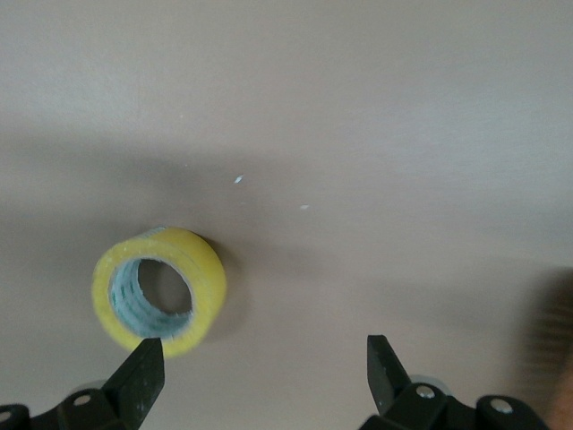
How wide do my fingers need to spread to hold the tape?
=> 117 millimetres
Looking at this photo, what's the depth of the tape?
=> 317 millimetres
